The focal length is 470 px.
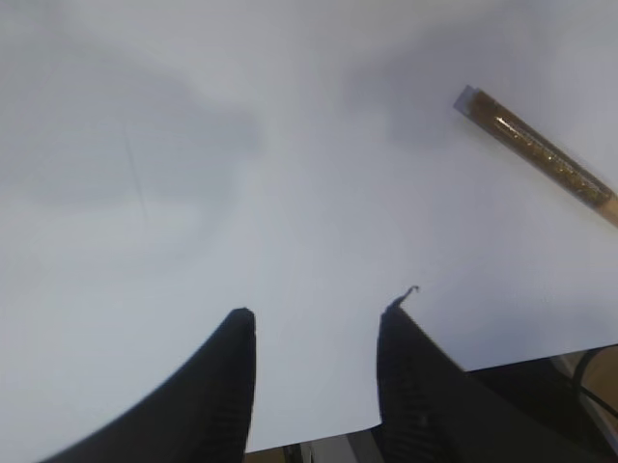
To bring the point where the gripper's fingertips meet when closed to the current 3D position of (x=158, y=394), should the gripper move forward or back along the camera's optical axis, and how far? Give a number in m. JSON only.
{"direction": "back", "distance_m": 0.041}

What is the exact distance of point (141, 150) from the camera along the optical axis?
24.5 centimetres

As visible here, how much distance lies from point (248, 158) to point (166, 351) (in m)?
0.116

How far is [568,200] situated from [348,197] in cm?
13.1

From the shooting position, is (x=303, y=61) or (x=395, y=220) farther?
(x=395, y=220)

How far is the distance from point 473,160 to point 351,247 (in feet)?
0.277

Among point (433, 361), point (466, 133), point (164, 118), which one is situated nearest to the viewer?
point (433, 361)

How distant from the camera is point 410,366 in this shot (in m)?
0.089

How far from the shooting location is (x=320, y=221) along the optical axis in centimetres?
26.3

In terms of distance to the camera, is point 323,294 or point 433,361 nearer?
point 433,361

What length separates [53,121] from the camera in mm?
238

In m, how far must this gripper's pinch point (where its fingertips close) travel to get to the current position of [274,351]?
0.161

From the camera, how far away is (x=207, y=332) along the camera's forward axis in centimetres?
26.6

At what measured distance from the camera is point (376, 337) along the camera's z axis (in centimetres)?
27.9

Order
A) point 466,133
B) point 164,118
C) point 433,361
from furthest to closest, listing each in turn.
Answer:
point 466,133 → point 164,118 → point 433,361

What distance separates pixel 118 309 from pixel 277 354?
0.299 feet

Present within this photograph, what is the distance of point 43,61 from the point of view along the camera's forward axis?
0.763 ft

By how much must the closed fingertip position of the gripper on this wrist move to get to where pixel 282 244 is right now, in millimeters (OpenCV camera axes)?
(-17, -16, 142)

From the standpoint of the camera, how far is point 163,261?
0.841ft

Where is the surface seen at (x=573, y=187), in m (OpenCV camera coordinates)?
(0.147, -0.016, 0.268)

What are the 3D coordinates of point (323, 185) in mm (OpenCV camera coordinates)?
(8, -16, 260)

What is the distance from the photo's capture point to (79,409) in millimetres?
264

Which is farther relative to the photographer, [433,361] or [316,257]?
[316,257]

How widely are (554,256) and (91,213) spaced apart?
0.262 meters

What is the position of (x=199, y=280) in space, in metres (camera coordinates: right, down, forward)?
(-0.060, 0.036, 0.261)

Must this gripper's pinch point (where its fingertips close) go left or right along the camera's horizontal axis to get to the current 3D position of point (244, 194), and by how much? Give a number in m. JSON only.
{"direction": "left", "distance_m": 0.037}

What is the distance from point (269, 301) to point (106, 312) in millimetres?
87
